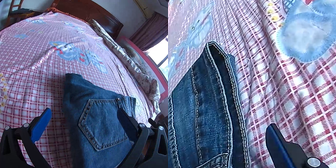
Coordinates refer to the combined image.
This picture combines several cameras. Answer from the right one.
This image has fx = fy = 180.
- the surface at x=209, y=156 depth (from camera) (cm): 16
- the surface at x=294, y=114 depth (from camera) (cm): 14
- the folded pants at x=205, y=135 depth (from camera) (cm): 18
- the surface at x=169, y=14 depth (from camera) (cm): 107
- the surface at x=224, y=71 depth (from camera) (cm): 19
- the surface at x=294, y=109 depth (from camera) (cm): 14
